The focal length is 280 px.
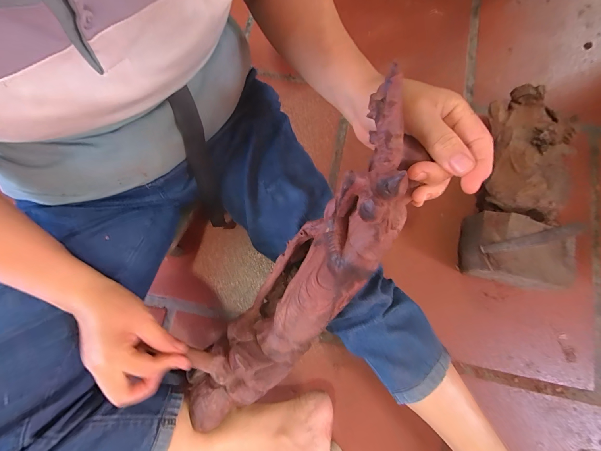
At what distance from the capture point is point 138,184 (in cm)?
32.1

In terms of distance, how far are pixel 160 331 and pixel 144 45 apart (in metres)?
0.28

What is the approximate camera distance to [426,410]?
1.337 ft

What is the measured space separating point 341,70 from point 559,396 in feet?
2.04

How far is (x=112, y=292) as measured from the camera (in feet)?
0.99

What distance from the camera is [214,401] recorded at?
0.36 metres

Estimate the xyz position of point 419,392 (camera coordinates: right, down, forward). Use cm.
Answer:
(16.5, 23.1, 38.9)

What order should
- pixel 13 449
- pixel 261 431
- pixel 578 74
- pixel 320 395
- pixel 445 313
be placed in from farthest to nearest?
1. pixel 578 74
2. pixel 445 313
3. pixel 320 395
4. pixel 261 431
5. pixel 13 449

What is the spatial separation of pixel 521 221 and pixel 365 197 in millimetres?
387

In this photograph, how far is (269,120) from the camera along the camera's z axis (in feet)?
1.25

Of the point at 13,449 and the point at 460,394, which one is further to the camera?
the point at 460,394

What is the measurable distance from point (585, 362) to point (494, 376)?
15.6 cm

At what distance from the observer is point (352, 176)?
0.23 meters

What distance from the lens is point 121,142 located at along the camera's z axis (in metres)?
0.28

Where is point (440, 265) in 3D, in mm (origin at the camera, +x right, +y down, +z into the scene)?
(260, 73, 518)

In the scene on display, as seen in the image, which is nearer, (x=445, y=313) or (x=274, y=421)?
(x=274, y=421)

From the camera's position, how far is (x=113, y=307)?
29.6 cm

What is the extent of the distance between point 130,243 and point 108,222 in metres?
0.04

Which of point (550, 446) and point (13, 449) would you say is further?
point (550, 446)

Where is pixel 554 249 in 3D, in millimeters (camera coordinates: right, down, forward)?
(394, 36, 429)

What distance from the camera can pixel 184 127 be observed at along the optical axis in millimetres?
295

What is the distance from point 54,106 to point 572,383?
771 mm

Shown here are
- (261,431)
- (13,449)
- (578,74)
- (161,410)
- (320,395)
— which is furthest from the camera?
(578,74)
